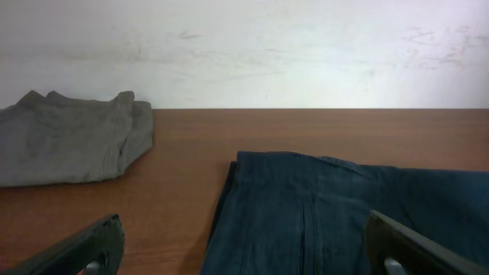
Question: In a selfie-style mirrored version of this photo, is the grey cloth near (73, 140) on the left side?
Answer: No.

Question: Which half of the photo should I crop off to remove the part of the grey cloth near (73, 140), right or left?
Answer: Left.

